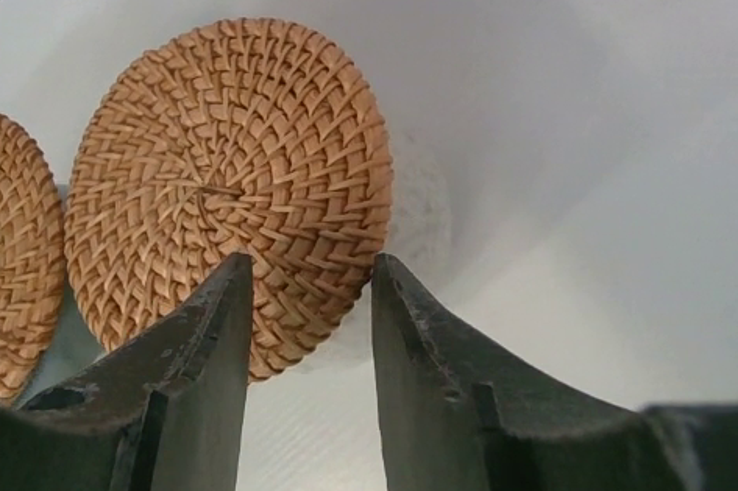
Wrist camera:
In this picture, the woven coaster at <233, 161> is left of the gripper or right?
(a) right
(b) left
b

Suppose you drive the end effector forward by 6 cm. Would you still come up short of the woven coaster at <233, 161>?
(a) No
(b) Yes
a

